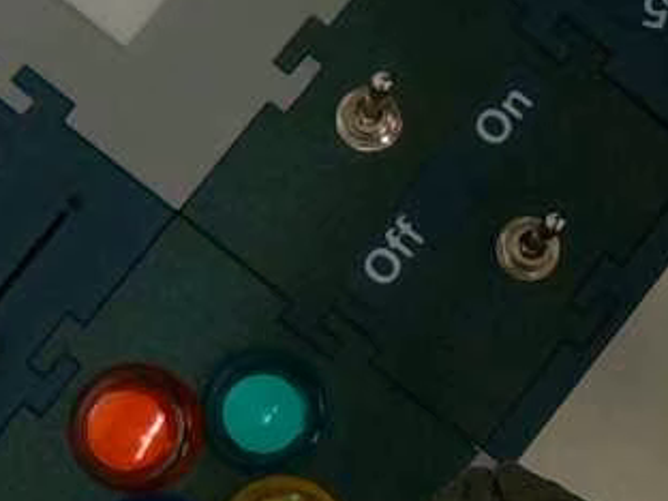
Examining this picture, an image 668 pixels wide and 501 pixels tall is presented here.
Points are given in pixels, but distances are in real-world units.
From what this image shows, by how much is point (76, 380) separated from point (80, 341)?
0.010m

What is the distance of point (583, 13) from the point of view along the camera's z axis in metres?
0.252

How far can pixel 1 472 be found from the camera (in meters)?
0.243

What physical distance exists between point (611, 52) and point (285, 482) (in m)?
0.144

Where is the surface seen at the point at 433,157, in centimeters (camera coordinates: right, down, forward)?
(2.7, -2.4, 24.9)

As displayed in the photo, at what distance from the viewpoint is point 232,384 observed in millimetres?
238

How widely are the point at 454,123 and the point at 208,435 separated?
0.105 meters

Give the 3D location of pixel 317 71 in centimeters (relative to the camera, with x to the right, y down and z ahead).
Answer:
(-0.3, -4.7, 25.2)

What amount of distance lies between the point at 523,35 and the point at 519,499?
0.165 meters

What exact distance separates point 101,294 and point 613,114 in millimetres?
144

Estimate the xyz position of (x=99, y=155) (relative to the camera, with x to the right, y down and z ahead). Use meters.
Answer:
(-0.060, -0.024, 0.252)

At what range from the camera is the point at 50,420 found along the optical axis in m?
0.244

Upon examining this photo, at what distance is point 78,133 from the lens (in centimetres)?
25.2

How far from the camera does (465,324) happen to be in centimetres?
24.5

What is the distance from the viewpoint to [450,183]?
0.248 metres

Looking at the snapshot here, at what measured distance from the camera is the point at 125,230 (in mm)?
249

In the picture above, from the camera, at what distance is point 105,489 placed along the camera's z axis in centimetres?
24.2
